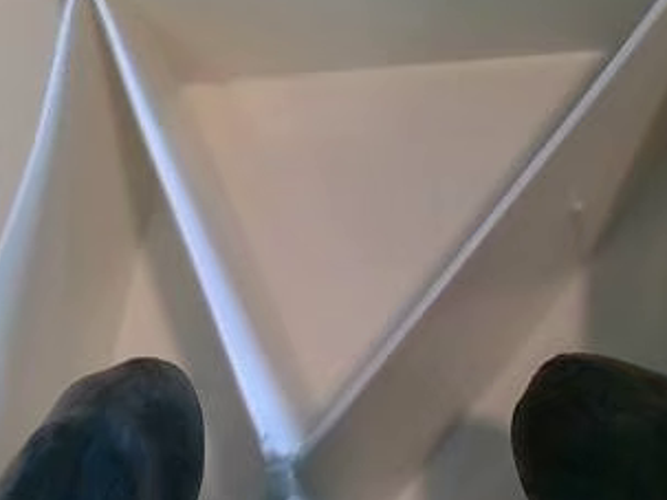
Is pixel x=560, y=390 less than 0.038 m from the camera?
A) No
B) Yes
A
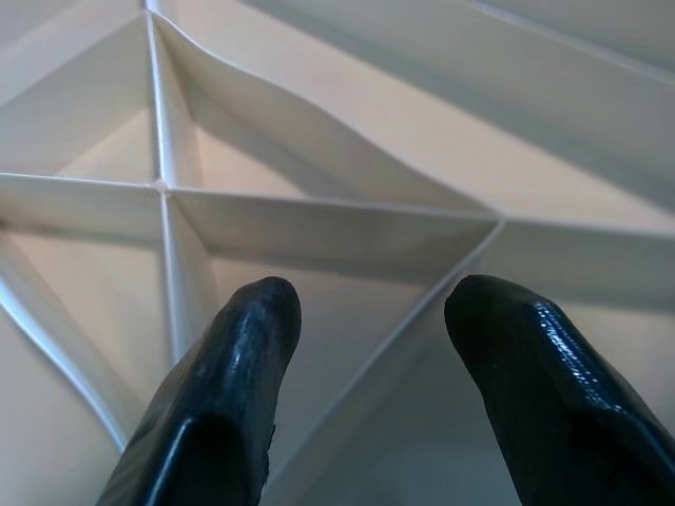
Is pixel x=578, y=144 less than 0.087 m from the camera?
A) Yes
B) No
B
